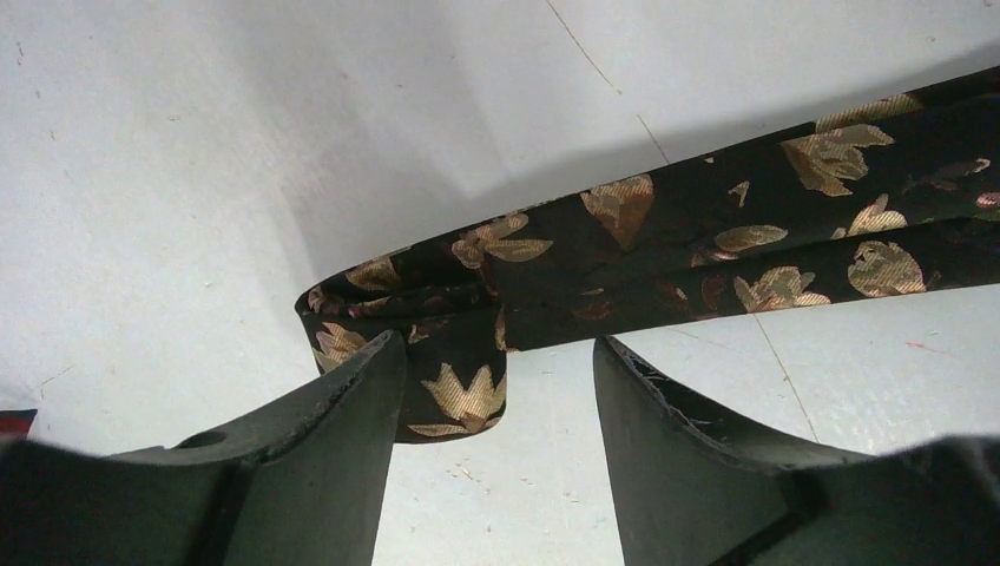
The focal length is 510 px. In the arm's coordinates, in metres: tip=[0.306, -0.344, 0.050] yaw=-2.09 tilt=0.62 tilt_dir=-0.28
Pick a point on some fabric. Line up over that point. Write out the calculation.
Fabric: pixel (842, 211)
Going straight down, the gripper lands at: (502, 329)
Gap right in the picture ≈ 0.097 m
Gap up in the picture ≈ 0.037 m
Picture right, in the arm's axes = (cos(yaw), sin(yaw)) = (cos(-2.09), sin(-2.09)) = (-0.496, -0.868)
Picture up, in the arm's axes = (-sin(yaw), cos(yaw)) = (0.868, -0.496)
Move = gap right * picture right + gap up * picture up = 0.097 * (-0.496, -0.868) + 0.037 * (0.868, -0.496) = (-0.016, -0.103) m
New position = tip + move = (0.306, -0.344) + (-0.016, -0.103) = (0.290, -0.447) m
Distance to move = sqrt((-0.016)^2 + (-0.103)^2) = 0.104 m
Already lined up (within 0.02 m)? 0.104 >= 0.02, so no
